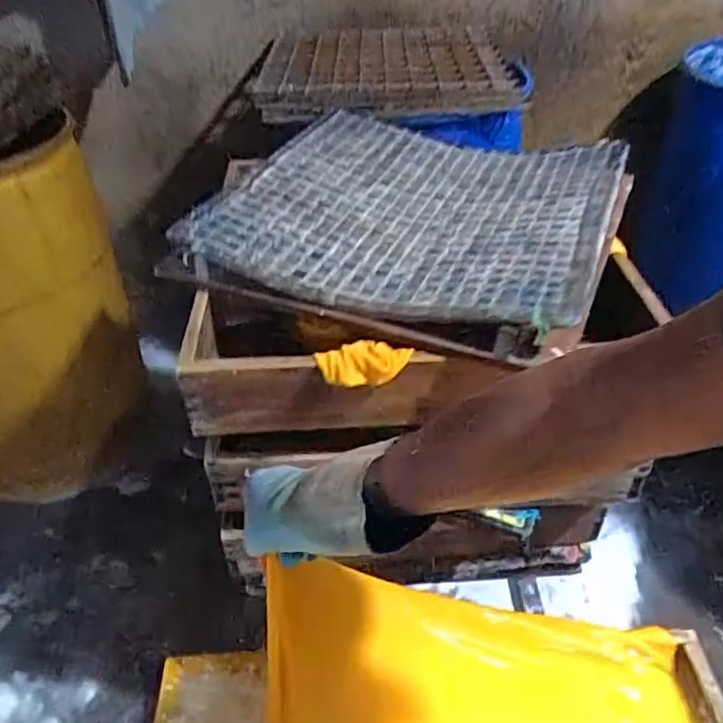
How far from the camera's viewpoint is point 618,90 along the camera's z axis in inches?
73.96

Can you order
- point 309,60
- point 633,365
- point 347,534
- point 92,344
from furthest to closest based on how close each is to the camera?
point 92,344 → point 309,60 → point 347,534 → point 633,365

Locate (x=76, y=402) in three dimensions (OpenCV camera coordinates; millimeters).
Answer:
(-677, 97, 1524)

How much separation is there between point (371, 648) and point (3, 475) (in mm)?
1319

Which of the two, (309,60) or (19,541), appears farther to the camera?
(19,541)

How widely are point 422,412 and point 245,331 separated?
10.59 inches

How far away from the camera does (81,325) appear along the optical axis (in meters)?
1.414

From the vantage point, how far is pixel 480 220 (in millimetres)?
848

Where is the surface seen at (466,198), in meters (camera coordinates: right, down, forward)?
(0.150, -0.233, 0.917)

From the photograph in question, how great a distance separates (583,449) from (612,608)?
1.208 m

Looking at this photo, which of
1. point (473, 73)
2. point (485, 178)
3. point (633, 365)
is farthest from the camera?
point (473, 73)

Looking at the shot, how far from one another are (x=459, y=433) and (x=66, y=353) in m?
1.215

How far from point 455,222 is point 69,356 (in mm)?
999

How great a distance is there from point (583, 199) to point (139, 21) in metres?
1.046

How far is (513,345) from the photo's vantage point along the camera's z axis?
2.097 feet

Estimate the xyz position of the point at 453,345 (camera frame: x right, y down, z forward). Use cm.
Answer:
(9.6, -1.7, 67.0)

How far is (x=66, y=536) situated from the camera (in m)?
1.549

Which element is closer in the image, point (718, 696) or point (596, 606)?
point (718, 696)

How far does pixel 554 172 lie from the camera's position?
926 millimetres

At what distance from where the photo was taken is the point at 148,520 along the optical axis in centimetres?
166.2

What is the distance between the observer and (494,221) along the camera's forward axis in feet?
2.764

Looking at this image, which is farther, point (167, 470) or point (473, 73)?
point (167, 470)

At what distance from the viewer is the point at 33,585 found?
1498 mm
